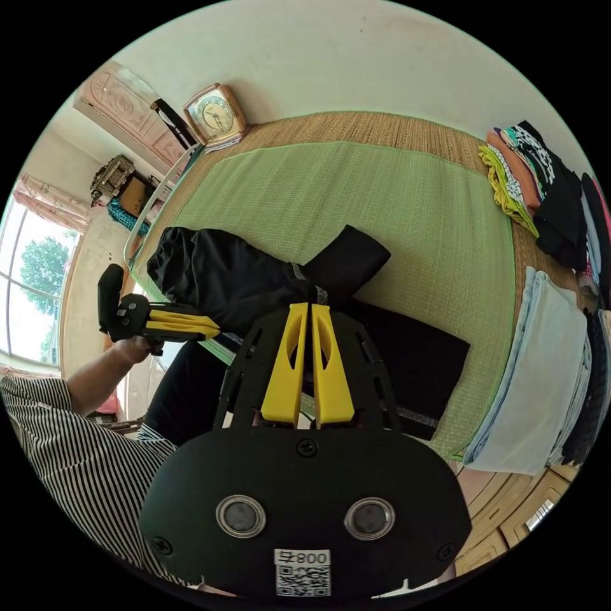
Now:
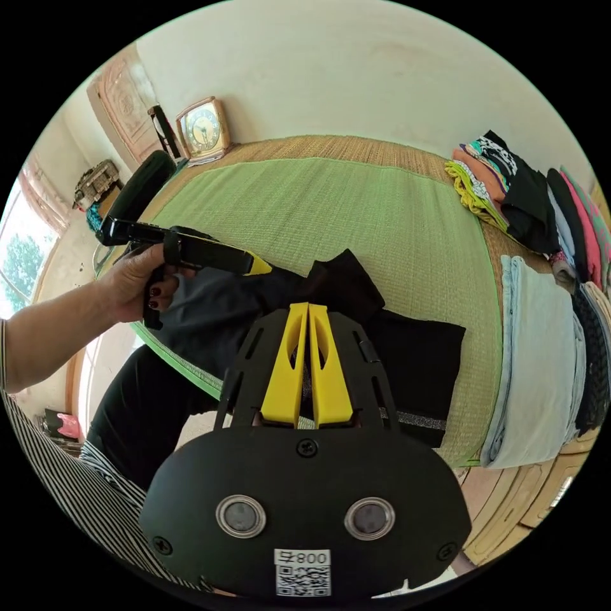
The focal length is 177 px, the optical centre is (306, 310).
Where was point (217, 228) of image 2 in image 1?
[246, 228]
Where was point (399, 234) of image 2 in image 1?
[426, 239]
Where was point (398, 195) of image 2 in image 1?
[428, 190]
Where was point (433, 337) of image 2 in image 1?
[442, 348]
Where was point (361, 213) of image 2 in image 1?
[389, 213]
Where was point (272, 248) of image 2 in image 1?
[302, 252]
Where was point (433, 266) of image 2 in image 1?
[455, 277]
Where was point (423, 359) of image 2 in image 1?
[430, 367]
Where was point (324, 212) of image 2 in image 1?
[352, 212]
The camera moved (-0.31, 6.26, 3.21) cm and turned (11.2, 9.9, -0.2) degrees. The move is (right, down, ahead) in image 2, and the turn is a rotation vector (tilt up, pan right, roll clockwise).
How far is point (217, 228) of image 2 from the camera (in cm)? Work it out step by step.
Match in image 1: (246, 228)
Lens distortion: too large to triangulate
Depth ≈ 34.0 cm
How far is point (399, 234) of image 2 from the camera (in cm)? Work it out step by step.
Match in image 1: (426, 239)
Lens distortion: too large to triangulate
Depth ≈ 25.7 cm
